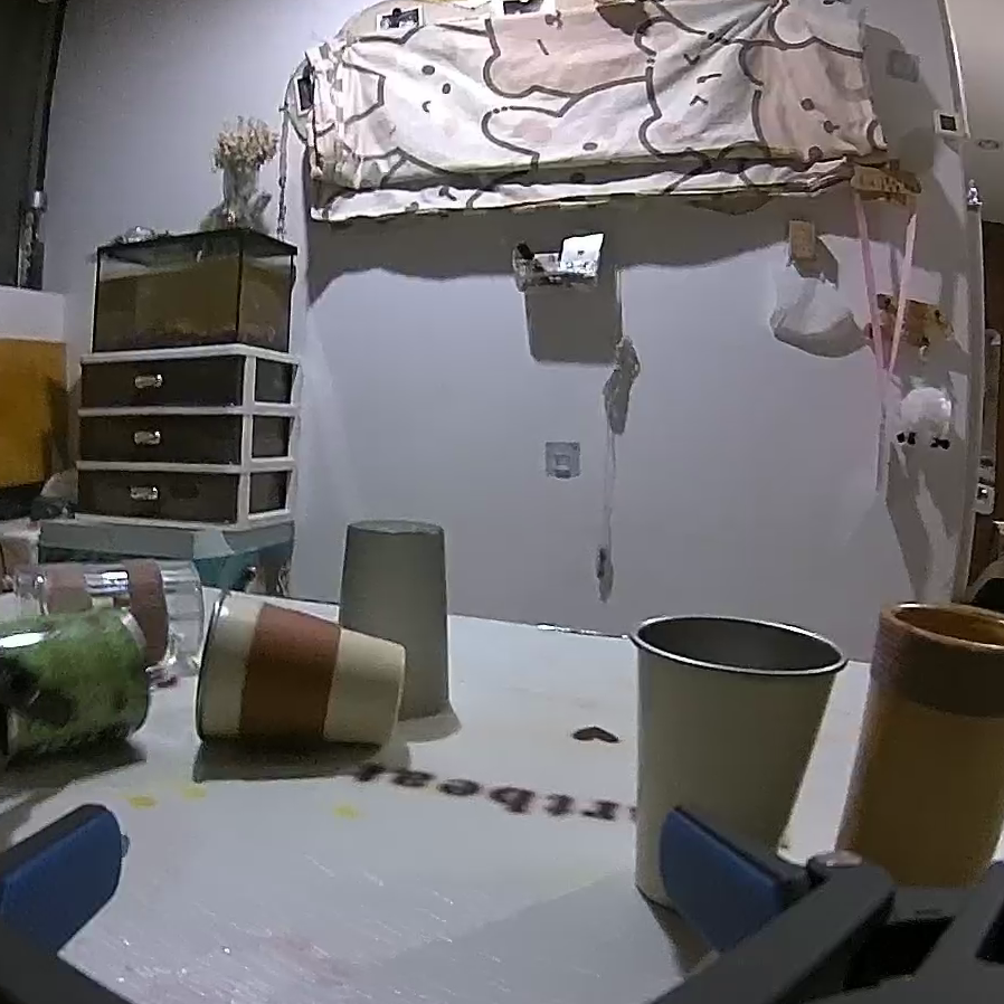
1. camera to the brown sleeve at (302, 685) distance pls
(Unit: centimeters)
42.6
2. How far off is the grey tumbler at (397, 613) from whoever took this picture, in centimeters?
50.5
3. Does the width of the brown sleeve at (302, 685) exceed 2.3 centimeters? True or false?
true
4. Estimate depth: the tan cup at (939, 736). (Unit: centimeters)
24.2
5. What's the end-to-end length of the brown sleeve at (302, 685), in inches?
2.7
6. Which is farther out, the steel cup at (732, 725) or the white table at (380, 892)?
white table
